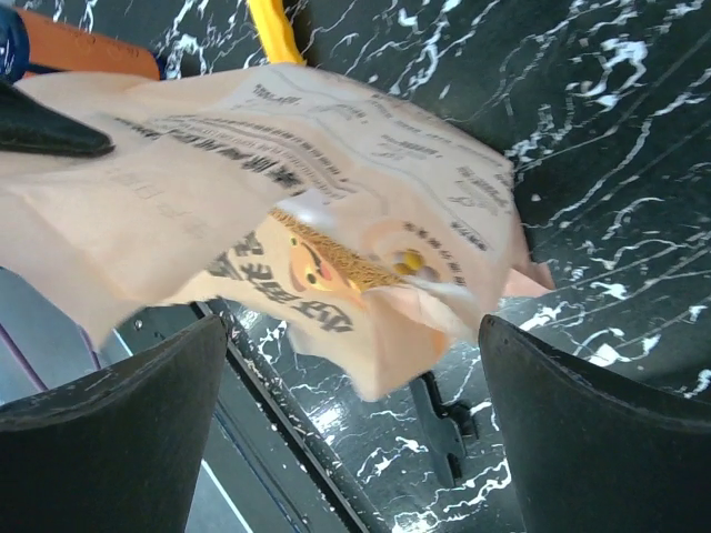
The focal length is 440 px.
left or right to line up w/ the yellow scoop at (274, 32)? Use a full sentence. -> Relative to my fingers, the yellow scoop at (274, 32) is on my left.
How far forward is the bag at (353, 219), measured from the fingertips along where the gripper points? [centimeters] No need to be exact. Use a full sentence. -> The bag at (353, 219) lies ahead of the gripper tips, along the gripper axis, by 3 cm.
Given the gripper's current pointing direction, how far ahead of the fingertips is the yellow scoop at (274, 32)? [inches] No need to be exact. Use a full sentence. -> Moving straight along its axis, the tool tip reaches the level of the yellow scoop at (274, 32) after 11 in.
